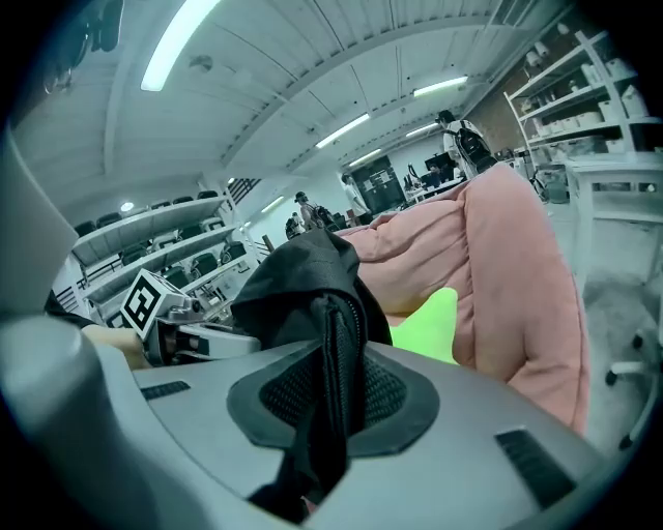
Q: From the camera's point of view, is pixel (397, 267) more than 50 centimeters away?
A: No.
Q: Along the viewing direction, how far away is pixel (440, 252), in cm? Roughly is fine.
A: About 28 centimeters.
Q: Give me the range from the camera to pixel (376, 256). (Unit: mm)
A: The depth is 359 millimeters.
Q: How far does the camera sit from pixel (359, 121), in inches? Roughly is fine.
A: It's roughly 93 inches from the lens.
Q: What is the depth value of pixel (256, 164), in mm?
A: Looks like 2945 millimeters.
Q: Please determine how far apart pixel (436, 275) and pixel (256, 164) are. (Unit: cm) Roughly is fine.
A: That's roughly 397 centimeters.
